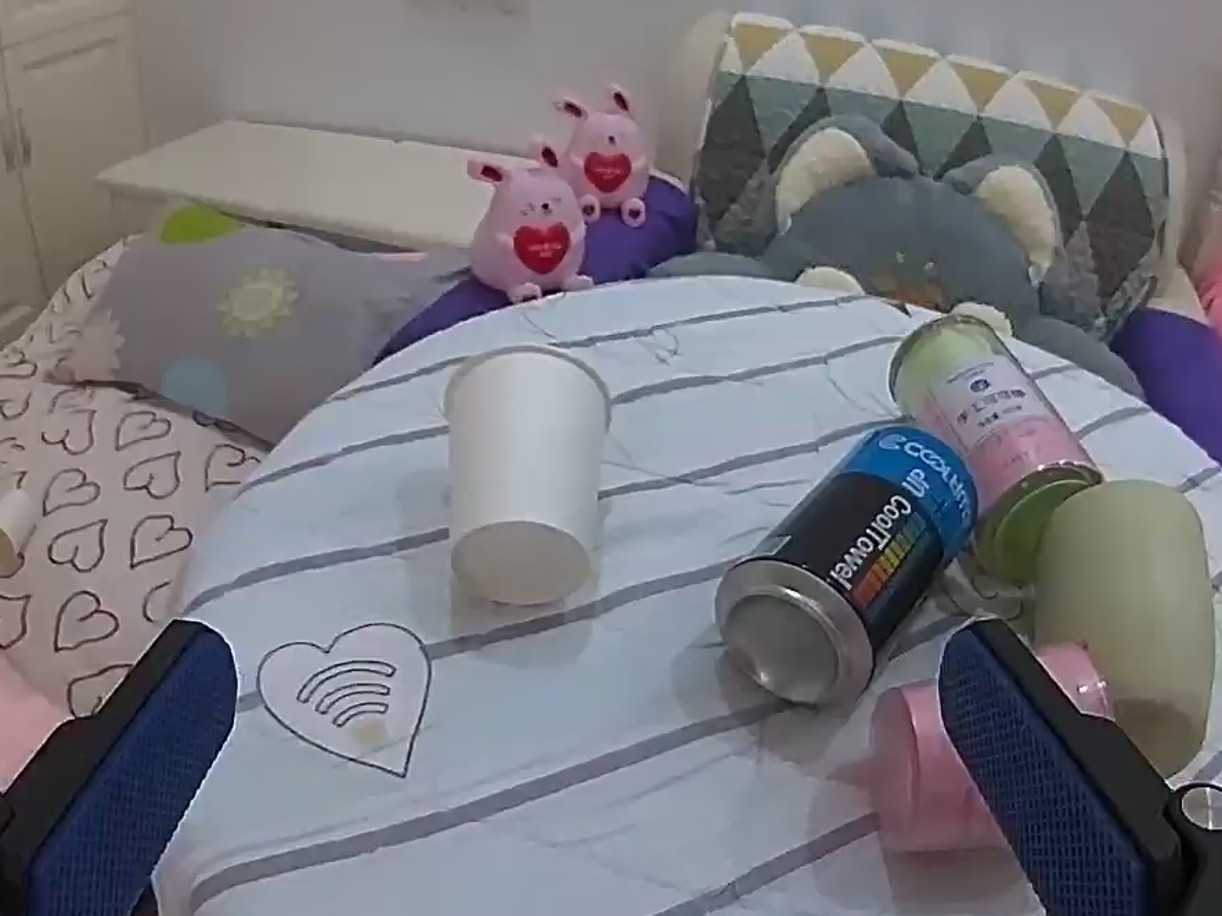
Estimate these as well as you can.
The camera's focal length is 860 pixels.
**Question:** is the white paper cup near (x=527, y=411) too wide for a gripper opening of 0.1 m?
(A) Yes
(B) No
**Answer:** B

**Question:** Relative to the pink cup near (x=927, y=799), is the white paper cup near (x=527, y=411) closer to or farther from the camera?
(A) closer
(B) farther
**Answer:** B

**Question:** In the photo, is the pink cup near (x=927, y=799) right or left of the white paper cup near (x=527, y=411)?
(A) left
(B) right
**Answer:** B

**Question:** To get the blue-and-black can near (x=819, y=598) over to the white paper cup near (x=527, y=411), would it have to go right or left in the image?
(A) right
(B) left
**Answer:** B

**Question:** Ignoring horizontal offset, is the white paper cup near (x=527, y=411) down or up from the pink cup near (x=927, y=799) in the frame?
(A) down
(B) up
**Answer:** B

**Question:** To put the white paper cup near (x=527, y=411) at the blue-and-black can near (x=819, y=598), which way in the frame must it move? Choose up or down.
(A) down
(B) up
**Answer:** A

